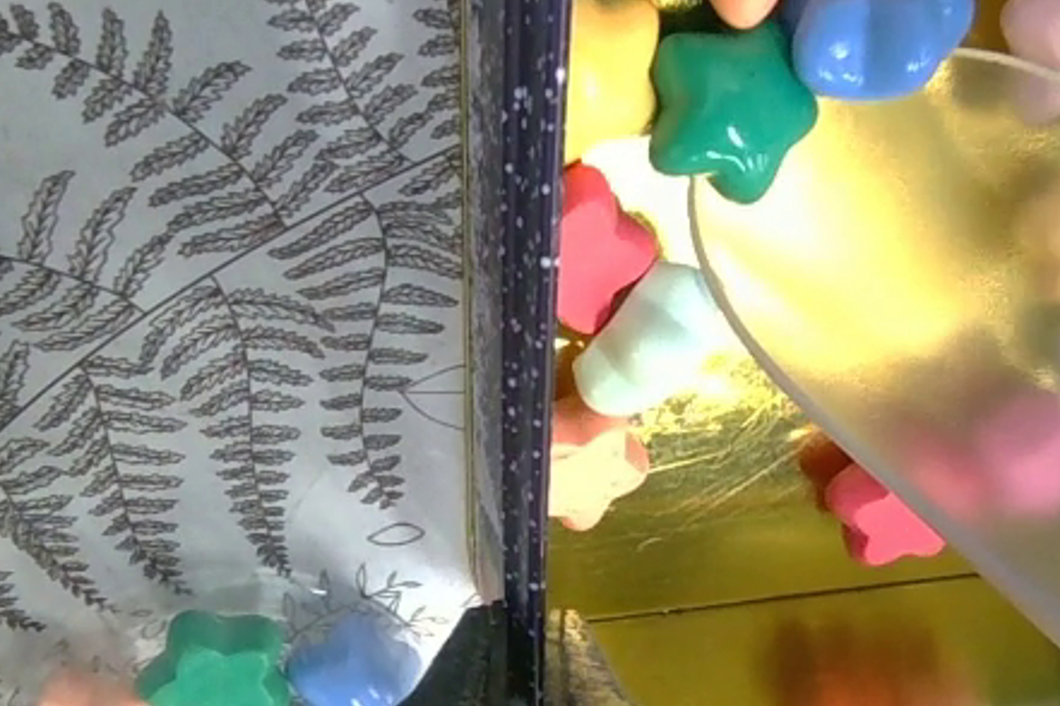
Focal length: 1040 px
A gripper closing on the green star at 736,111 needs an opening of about 0.021 m.
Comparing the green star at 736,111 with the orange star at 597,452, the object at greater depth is the orange star.
